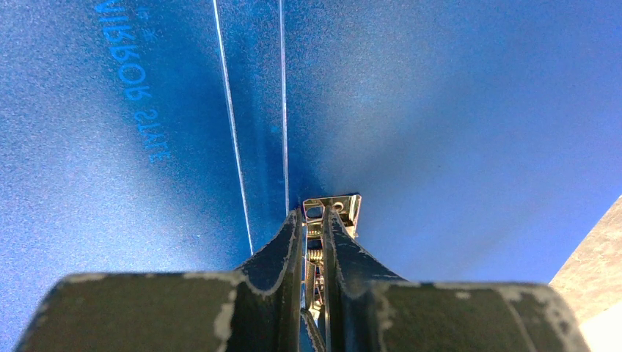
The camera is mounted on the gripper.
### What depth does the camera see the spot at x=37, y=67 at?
I'd estimate 8.6 centimeters.

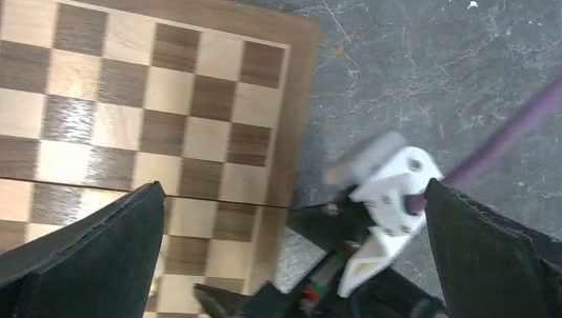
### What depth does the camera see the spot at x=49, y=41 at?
I'd estimate 31.8 centimeters.

